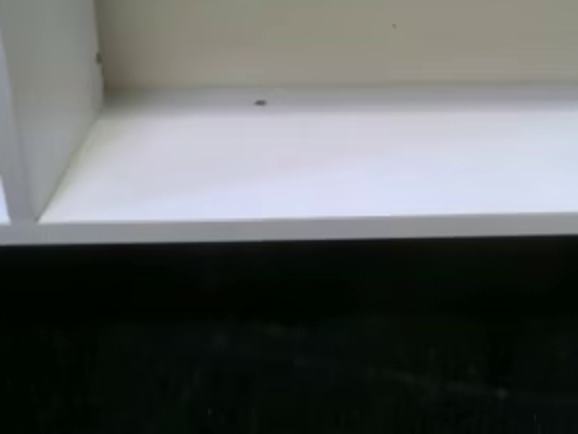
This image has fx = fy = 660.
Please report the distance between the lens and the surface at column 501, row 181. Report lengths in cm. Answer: 35.6 cm
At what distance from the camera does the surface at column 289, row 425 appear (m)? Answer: 0.317 m
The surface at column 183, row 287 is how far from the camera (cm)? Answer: 41.4 cm
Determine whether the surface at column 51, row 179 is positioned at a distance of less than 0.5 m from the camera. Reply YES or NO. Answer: YES
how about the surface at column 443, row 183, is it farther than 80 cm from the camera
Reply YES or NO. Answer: NO
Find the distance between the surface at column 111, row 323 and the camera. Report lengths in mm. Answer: 381 mm
